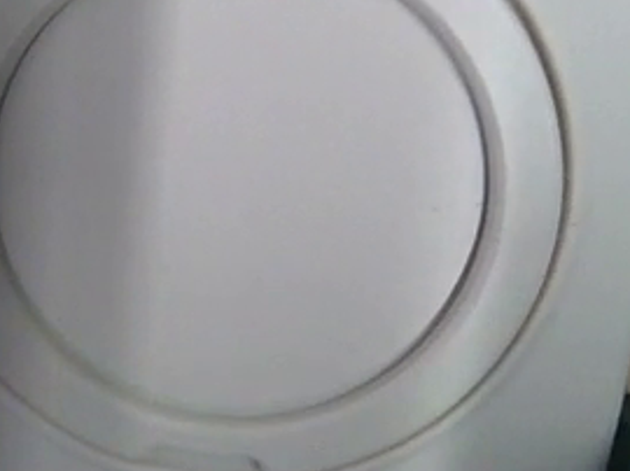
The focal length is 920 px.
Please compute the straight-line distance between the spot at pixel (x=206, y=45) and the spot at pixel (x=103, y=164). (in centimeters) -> approx. 1.5 centimeters
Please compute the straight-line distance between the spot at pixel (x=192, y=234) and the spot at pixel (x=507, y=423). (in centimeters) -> approx. 3.7 centimeters
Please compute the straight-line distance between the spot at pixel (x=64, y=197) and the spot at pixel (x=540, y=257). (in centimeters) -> approx. 4.5 centimeters
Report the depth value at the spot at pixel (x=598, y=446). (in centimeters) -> approx. 10.0 centimeters
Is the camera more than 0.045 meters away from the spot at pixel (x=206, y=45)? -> yep
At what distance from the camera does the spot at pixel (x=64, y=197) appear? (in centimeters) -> approx. 8.4 centimeters
